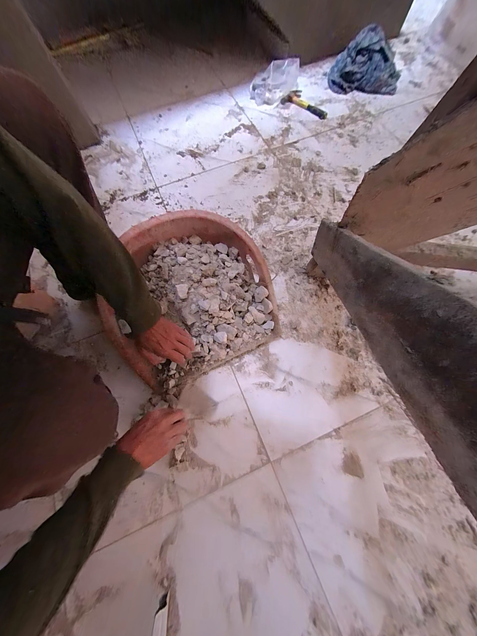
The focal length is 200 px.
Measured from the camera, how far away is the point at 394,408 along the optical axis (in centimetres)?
51.4

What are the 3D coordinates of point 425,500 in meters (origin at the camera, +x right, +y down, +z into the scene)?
(0.418, 0.408, 0.449)

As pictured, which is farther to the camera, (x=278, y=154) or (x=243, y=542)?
(x=278, y=154)

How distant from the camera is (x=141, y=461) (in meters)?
0.317

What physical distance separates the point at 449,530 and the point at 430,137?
2.385 ft

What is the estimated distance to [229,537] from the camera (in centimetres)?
44.1

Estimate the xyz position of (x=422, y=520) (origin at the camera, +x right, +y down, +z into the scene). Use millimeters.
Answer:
(400, 441, 437)

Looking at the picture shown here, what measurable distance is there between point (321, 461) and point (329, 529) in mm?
127

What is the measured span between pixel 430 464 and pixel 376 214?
1.890ft

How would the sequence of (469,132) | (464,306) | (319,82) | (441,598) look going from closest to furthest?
(464,306) → (469,132) → (441,598) → (319,82)

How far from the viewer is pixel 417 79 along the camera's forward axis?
3.259ft

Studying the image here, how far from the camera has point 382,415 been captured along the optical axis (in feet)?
1.676

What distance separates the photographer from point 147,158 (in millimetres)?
829

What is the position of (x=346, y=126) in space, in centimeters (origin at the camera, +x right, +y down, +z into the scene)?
(47.3, -83.6, 87.7)

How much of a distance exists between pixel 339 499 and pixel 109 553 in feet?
1.717

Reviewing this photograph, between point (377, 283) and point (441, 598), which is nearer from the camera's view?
point (377, 283)

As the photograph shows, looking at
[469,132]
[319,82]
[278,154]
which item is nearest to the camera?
[469,132]

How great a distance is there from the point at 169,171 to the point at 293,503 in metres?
1.141

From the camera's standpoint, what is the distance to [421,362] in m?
0.155

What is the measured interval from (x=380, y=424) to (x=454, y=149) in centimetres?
54.6

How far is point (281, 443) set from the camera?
495 mm

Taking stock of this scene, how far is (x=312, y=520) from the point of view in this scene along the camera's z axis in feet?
1.466
